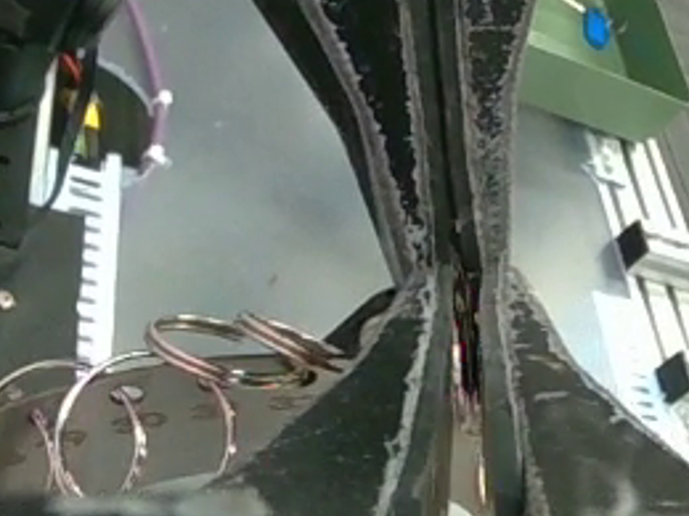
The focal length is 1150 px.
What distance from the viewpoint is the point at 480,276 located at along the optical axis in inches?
5.37

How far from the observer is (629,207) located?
2.852ft

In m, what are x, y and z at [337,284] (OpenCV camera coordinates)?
(-0.002, 0.014, 0.672)

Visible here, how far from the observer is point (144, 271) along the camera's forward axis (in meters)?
0.610

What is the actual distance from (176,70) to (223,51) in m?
0.043

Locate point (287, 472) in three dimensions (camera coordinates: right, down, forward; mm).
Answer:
(-4, 15, 83)

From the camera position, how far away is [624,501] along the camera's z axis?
75 mm

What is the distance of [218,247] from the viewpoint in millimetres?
642

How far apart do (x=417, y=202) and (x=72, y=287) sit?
0.462 metres

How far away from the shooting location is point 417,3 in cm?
12.1

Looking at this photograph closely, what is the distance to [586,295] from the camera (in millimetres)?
786

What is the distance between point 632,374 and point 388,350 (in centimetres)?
67.8

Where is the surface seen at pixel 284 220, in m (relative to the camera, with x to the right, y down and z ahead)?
(-0.033, -0.023, 0.680)

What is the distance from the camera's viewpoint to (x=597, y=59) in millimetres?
957

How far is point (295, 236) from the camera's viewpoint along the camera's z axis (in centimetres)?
67.8

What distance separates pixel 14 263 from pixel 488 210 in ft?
1.518

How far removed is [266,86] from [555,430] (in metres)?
0.669
